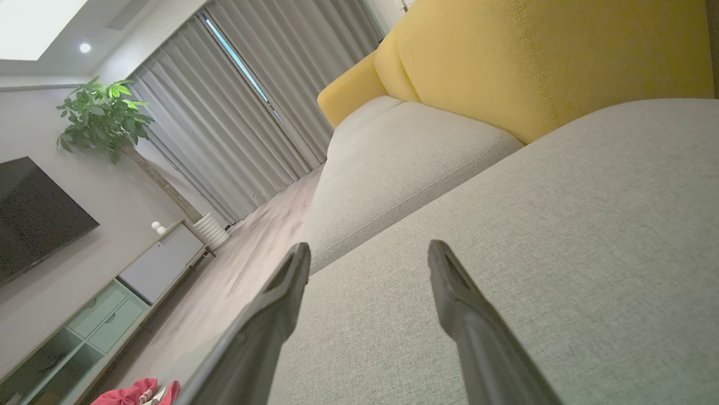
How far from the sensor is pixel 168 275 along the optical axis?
2369 mm

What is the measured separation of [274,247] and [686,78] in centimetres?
201.8

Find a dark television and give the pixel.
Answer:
[23,215]

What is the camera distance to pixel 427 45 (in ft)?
3.01

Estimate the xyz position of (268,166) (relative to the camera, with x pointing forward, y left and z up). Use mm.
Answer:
(3760, 1142, 450)

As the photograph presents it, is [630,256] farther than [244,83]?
No

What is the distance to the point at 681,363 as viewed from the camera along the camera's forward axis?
0.13 metres

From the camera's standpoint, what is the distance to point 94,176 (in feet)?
8.81

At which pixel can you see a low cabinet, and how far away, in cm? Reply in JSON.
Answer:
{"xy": [131, 282], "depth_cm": 207.9}

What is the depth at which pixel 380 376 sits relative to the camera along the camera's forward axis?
8.76 inches

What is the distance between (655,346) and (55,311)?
2.85 metres

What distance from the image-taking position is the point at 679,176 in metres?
0.23

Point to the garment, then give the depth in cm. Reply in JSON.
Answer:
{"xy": [125, 398], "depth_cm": 42.4}

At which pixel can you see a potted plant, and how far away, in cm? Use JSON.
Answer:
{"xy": [101, 113], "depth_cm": 272.7}

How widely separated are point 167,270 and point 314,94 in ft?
7.69

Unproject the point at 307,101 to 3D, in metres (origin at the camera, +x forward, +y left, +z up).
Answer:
(3.515, 0.598, 1.158)

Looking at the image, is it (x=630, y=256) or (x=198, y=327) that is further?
(x=198, y=327)

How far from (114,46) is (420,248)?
4.32m

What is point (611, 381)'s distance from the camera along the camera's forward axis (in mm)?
144

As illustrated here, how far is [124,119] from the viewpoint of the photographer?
9.416 ft

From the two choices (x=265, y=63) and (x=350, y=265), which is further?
(x=265, y=63)
